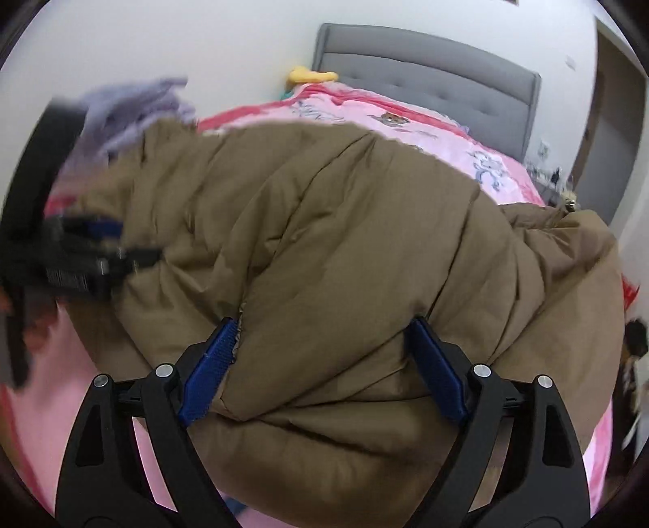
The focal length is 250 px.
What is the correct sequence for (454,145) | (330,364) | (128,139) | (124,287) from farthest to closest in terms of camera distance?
(454,145) → (128,139) → (124,287) → (330,364)

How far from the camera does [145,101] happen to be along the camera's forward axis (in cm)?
31.3

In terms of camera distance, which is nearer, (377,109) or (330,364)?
(330,364)

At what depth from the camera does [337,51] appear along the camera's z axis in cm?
132.8

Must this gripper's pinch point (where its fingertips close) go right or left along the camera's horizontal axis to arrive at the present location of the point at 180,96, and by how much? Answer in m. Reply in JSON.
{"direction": "left", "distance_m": 0.599}

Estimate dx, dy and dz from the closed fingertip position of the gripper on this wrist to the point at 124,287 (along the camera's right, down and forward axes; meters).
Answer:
(-0.135, -0.016, 0.001)

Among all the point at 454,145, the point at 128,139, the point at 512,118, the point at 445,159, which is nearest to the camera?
the point at 128,139

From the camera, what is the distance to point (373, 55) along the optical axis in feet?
4.060

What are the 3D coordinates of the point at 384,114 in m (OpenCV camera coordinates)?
(0.318, -0.720, 1.066)

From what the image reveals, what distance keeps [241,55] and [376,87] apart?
88.0cm

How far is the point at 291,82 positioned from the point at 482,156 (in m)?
1.226

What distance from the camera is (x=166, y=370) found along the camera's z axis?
69mm

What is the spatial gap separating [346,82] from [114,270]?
1.791m

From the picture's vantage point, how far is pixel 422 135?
2.811 feet

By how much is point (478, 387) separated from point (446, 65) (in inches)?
69.50

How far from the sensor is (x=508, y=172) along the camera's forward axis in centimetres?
75.4

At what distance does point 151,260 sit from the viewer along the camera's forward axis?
0.142 meters

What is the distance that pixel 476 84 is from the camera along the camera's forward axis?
40.15 inches

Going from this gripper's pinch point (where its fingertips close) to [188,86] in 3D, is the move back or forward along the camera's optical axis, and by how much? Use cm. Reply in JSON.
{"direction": "forward", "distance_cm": 64.3}

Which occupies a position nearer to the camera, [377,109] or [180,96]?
[180,96]

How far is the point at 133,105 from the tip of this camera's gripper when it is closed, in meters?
0.494

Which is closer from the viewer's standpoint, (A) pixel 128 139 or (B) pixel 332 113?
(A) pixel 128 139

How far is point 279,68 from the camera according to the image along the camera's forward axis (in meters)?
1.181

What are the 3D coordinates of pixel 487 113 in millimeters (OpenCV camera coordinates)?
(1013, -881, 1060)

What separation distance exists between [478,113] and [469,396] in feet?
5.421

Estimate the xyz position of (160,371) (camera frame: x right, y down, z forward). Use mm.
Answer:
(-56, 40, 67)

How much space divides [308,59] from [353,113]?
835 millimetres
